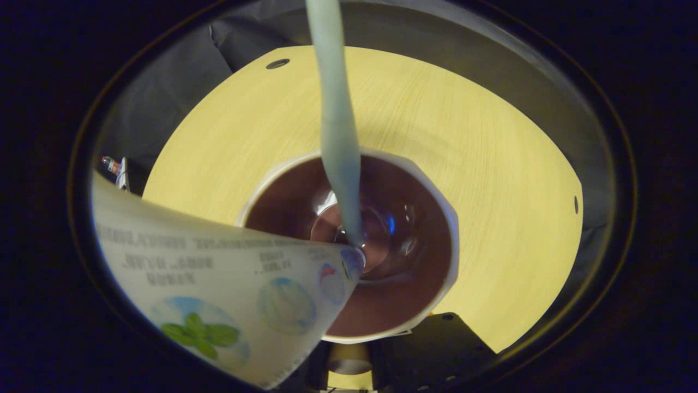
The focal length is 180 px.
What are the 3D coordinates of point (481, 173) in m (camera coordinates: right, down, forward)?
(0.183, -0.044, 0.190)

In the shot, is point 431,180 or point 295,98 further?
point 295,98

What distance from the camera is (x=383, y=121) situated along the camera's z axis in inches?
8.09

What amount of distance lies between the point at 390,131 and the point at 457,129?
4.35 inches

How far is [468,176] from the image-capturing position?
7.47 inches

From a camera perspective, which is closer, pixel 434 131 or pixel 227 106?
pixel 434 131

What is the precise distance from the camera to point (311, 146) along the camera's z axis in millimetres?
200

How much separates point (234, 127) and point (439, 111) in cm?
33.3

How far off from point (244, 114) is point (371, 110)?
0.213m

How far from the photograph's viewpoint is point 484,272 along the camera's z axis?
16.6 cm

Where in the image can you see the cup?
[437, 239]

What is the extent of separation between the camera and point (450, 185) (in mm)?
188

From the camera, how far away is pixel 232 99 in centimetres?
23.2

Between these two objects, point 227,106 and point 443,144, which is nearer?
point 443,144

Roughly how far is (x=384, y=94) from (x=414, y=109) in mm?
54

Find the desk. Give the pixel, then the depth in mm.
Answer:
(491, 153), 197 mm

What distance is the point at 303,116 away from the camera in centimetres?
21.0

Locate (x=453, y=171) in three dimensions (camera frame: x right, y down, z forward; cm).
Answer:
(13.0, -4.4, 19.1)

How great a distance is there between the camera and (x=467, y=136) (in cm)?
20.1
